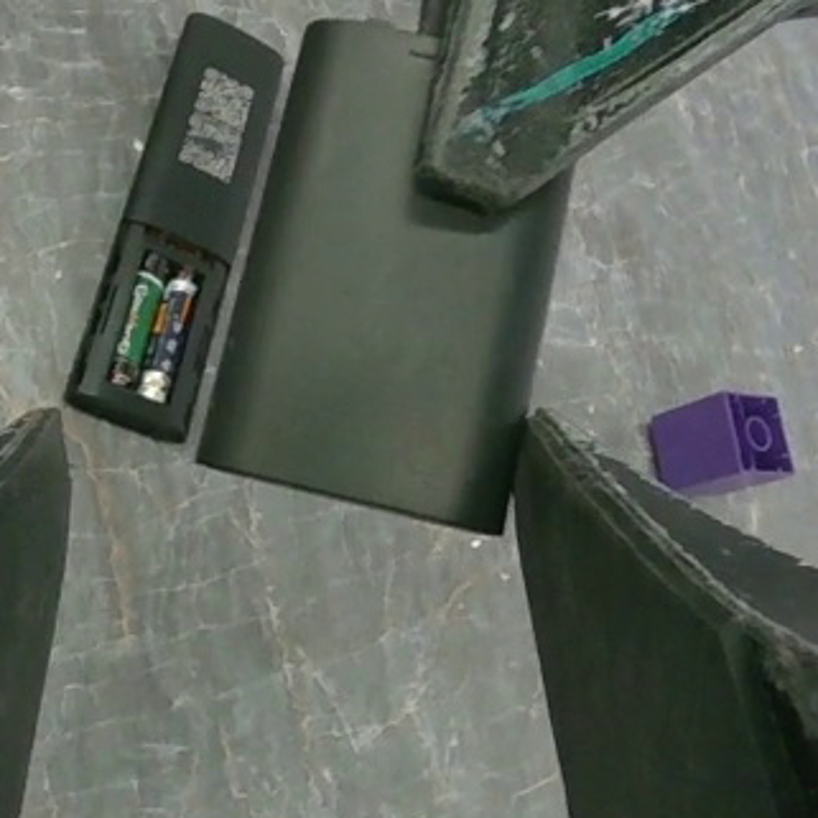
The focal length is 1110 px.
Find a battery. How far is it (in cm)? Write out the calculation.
Location: (169, 340)
Endpoints: (153, 401), (186, 270)
Apparent size = √((186 − 153)² + (401 − 270)²) = 135 px
True size ≈ 4.4 cm
Distance = focal length × true size ÷ apparent size = 1110 × 4.4 ÷ 135 = 36.2 cm
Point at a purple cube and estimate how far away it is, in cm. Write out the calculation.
Location: (717, 439)
Endpoints: (656, 458), (782, 429)
Apparent size = √((782 − 656)² + (458 − 429)²) = 129 px
True size ≈ 4.8 cm
Distance = focal length × true size ÷ apparent size = 1110 × 4.8 ÷ 129 = 41.3 cm
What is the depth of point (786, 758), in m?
0.066
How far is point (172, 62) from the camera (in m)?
0.391
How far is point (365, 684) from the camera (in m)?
0.344
